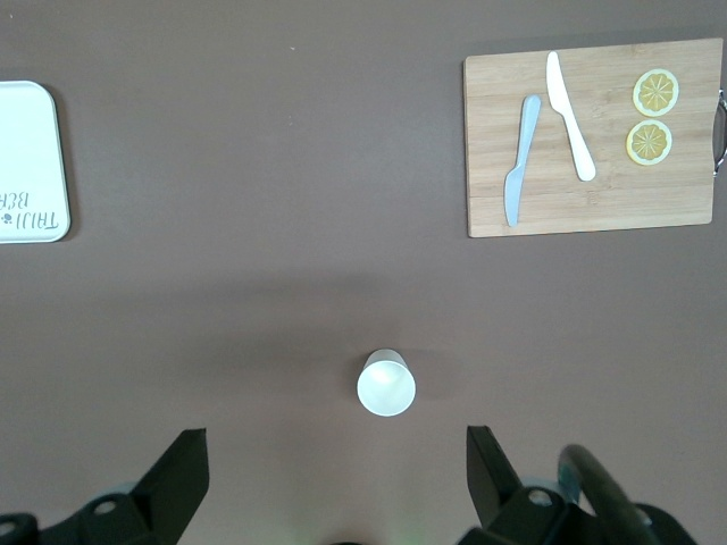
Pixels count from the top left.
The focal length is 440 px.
Estimate the left/right move needed to align the gripper with the cup.
(a) 1.7 in right (b) 1.7 in left
(a)
Is the cup beyond where the jaws end up after a 8.4 in advance along their pointing direction?
(a) No (b) Yes
(b)
